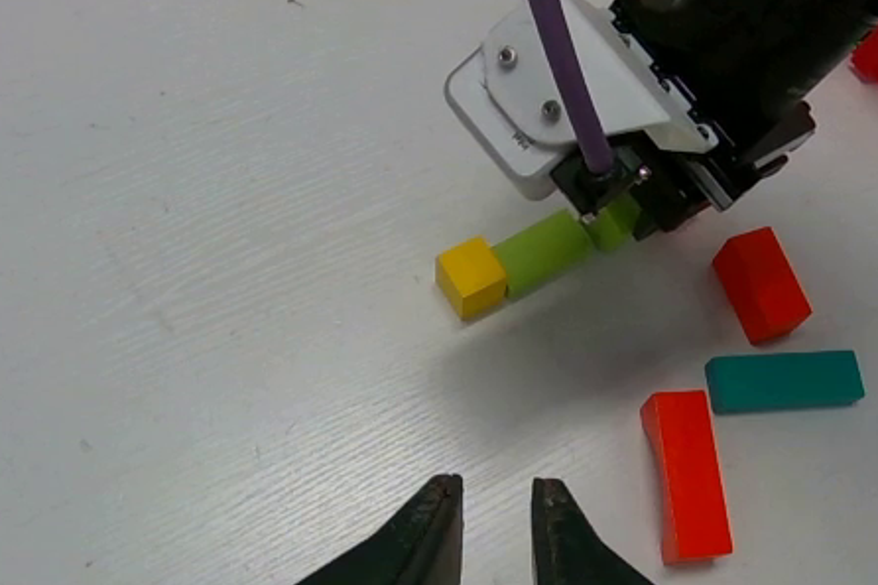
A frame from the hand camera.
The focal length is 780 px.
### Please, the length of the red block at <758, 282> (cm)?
5.5 centimetres

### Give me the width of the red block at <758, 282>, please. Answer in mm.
35 millimetres

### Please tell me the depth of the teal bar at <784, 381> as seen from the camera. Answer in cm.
37.6 centimetres

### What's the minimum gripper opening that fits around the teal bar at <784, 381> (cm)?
2.8 centimetres

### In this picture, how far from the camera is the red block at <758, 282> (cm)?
37.8 centimetres

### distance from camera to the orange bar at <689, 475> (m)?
0.343 metres

